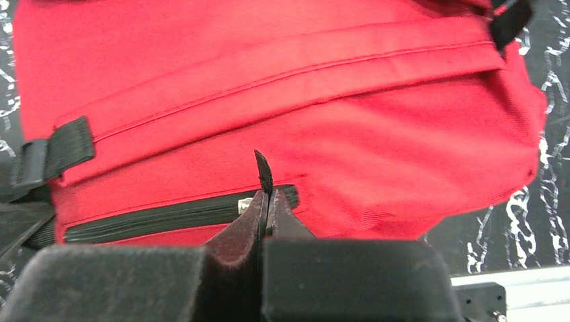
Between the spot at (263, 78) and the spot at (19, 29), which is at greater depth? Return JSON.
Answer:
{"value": "spot at (19, 29)"}
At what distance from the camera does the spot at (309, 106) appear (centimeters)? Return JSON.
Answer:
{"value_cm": 17.0}
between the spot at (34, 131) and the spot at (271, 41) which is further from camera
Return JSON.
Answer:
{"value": "spot at (34, 131)"}
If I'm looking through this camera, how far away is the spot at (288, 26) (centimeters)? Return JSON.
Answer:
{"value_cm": 18.2}
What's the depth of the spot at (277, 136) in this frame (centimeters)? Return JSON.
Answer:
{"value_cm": 17.2}
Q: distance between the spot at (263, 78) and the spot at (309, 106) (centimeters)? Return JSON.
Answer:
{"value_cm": 3.1}
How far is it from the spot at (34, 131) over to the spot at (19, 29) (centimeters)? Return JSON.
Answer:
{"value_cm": 7.6}
